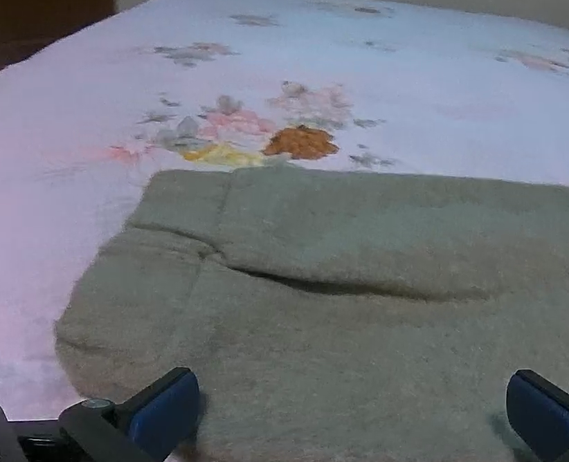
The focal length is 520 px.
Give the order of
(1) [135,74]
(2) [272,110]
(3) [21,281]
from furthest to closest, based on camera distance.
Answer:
(1) [135,74]
(2) [272,110]
(3) [21,281]

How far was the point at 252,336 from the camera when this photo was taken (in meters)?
0.17

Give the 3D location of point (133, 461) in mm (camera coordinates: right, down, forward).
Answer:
(-26, 38, 79)

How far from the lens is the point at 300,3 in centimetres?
101.2

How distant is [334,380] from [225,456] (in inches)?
1.64

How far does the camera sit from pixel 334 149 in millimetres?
392

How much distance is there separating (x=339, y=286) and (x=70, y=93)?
410 mm

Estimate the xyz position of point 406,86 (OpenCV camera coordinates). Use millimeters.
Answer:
(127, -156, 531)

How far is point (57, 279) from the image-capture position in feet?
0.78

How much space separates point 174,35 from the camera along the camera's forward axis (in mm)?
689

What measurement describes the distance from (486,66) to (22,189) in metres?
0.58

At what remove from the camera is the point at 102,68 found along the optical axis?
54.9 centimetres

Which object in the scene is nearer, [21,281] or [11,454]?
[11,454]

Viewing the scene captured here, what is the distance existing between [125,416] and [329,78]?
0.48m

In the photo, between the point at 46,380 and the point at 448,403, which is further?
the point at 46,380

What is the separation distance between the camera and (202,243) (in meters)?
0.21

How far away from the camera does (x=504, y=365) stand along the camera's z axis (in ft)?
0.52
